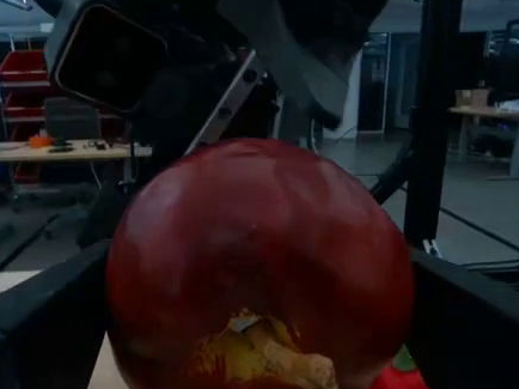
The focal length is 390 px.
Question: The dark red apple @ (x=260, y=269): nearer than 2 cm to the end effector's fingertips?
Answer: no

